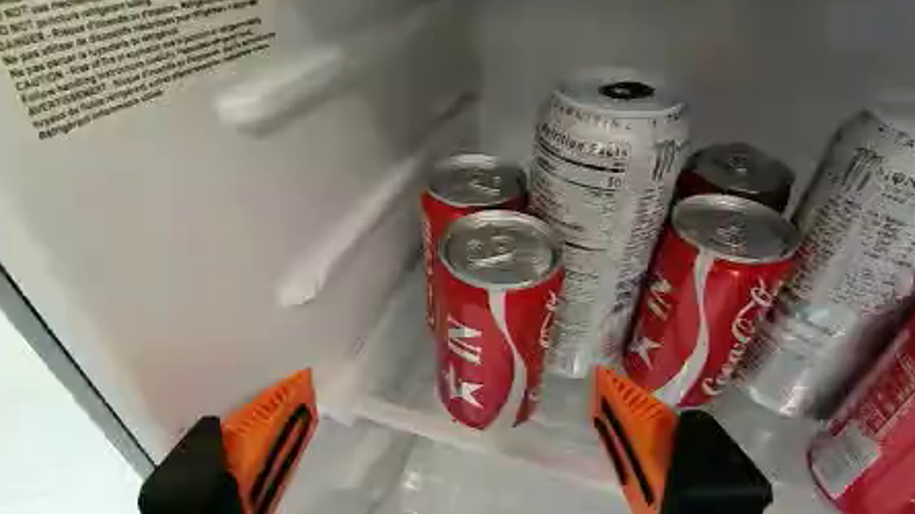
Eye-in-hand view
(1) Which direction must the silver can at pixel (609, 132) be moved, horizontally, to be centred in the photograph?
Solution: Left
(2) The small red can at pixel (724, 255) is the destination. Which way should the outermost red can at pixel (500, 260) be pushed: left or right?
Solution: Right
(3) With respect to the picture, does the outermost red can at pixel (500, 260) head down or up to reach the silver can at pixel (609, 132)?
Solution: Up
